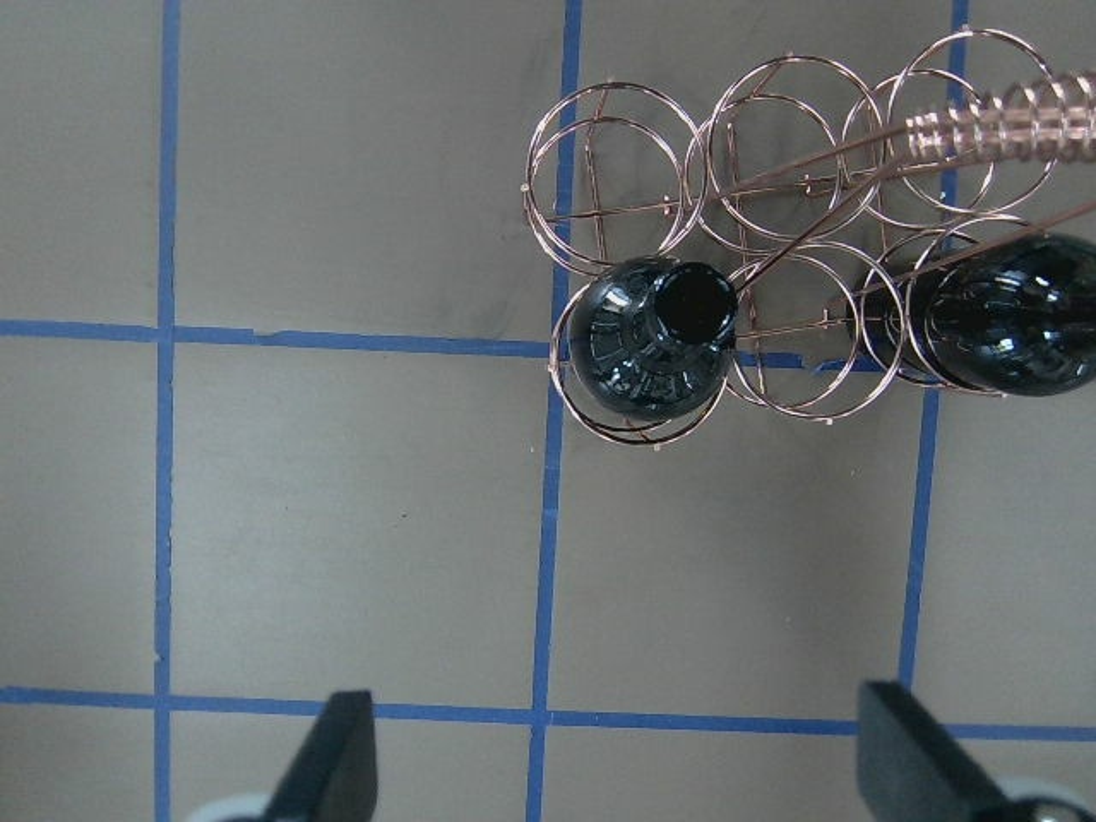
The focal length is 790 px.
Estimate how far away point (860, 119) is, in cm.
48.4
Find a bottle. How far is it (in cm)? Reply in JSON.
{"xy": [653, 326], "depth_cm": 24.5}
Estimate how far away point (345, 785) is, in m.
0.124
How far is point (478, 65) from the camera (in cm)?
47.9
